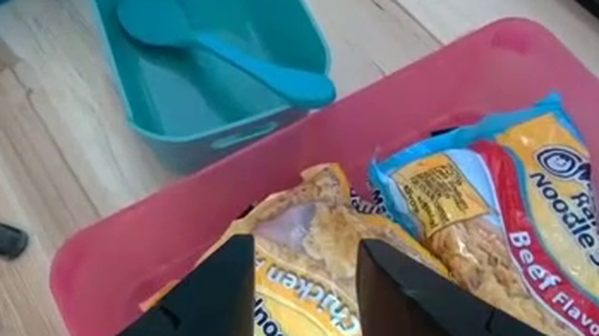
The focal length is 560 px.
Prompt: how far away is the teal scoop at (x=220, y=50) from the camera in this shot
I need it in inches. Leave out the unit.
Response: 12

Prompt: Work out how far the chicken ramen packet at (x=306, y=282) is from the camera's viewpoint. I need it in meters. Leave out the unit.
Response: 0.24

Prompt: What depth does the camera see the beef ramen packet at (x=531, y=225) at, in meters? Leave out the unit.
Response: 0.25

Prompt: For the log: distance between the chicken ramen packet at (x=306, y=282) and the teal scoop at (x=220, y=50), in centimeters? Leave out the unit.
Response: 13

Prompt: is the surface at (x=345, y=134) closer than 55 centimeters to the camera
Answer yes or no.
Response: Yes

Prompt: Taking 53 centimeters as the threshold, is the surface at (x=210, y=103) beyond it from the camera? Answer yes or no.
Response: No

